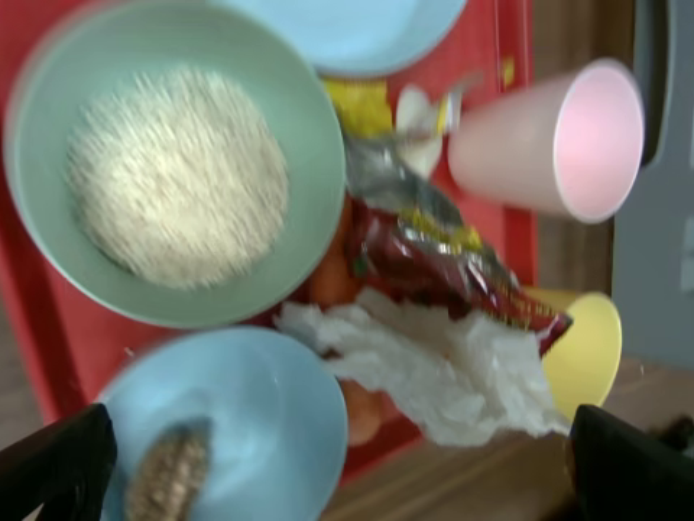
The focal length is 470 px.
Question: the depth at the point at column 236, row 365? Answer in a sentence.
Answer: Along the camera's viewing axis, the point at column 236, row 365 is 9.0in out.

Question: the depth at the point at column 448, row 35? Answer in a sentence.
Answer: Along the camera's viewing axis, the point at column 448, row 35 is 10.9in out.

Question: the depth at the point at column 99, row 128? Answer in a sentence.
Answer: Along the camera's viewing axis, the point at column 99, row 128 is 7.4in out.

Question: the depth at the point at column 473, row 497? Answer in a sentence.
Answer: Along the camera's viewing axis, the point at column 473, row 497 is 14.1in out.

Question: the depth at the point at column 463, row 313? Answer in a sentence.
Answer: Along the camera's viewing axis, the point at column 463, row 313 is 8.7in out.

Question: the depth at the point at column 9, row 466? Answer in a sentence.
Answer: Along the camera's viewing axis, the point at column 9, row 466 is 2.6in out.

